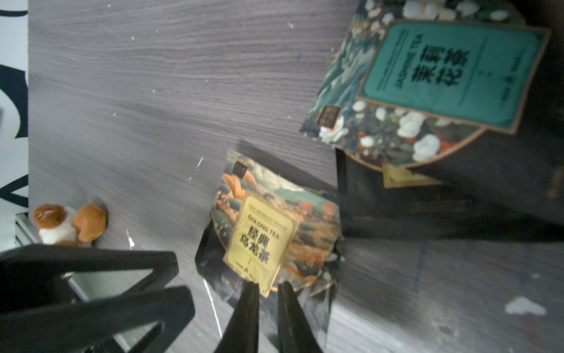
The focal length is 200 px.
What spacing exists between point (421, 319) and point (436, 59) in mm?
104

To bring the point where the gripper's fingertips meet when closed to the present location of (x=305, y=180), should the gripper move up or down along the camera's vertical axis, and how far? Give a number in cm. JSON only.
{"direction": "up", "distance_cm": 4.9}

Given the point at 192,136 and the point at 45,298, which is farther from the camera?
the point at 192,136

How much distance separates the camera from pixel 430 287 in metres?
0.090

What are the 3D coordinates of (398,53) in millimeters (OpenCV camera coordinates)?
(49, -45, 77)

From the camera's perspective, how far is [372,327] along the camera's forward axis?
103 millimetres

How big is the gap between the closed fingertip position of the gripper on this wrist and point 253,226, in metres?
0.032

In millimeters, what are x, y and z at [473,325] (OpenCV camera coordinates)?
(86, 59, 84)

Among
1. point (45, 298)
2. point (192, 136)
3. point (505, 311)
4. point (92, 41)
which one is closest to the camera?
point (505, 311)

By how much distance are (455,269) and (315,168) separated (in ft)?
0.244

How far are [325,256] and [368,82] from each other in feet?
0.253

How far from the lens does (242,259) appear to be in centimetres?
11.6

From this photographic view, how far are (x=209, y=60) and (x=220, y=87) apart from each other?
0.022 metres

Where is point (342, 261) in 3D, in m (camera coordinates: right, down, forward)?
(0.037, 0.043, 0.108)

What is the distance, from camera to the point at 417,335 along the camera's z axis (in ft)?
0.307

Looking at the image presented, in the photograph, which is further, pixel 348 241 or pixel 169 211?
pixel 169 211

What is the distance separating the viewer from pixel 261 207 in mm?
110

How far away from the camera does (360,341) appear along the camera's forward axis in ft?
0.347

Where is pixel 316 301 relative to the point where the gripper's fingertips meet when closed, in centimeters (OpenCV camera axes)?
(2.3, 1.2, 1.2)

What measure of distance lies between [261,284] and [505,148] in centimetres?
11.2

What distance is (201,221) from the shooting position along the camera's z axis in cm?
15.5

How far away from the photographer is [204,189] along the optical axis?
151 mm

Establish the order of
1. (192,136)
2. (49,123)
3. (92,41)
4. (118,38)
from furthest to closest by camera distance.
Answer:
(49,123), (92,41), (118,38), (192,136)

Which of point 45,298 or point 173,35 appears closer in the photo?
point 45,298

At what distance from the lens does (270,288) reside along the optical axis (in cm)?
10.6

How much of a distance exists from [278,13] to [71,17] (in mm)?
283

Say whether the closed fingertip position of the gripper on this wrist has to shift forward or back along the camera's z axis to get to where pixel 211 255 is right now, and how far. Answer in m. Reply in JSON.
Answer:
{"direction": "forward", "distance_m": 0.033}
